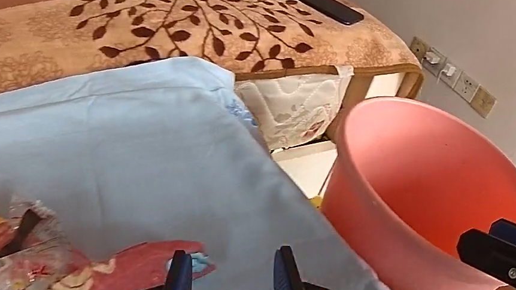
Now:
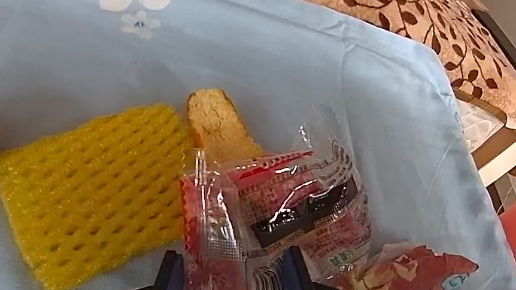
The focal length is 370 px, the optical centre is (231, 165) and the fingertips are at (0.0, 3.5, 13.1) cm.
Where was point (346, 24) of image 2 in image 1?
[92, 81]
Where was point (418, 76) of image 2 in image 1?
[175, 89]
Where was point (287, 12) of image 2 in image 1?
[34, 100]
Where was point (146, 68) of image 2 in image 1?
out of view
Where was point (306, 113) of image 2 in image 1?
[55, 174]
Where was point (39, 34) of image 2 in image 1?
out of view
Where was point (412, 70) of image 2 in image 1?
[167, 87]
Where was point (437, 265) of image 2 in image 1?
[134, 255]
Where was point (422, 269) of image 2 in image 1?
[116, 263]
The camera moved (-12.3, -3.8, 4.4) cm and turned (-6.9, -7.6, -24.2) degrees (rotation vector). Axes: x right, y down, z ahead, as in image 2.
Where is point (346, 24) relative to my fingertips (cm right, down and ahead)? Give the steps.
Match in image 1: (92, 81)
Lens distortion: too large to triangulate
Depth by eye: about 25.6 cm
Right of the camera: about 8.7 cm
Down from the camera: about -10.7 cm
Offset = (right, down, depth) - fingertips = (8.7, -10.7, 25.6) - (0.0, 3.5, 13.1) = (8.7, -14.2, 12.5) cm
Between the fingers? no
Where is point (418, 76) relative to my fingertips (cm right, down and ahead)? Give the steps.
Match in image 1: (175, 89)
Lens distortion: too large to triangulate
Depth by eye: about 27.2 cm
Right of the camera: about 15.5 cm
Down from the camera: about -7.4 cm
Offset = (right, down, depth) - fingertips = (15.5, -7.4, 27.2) - (0.0, 3.5, 13.1) = (15.5, -10.9, 14.1) cm
Between the fingers? no
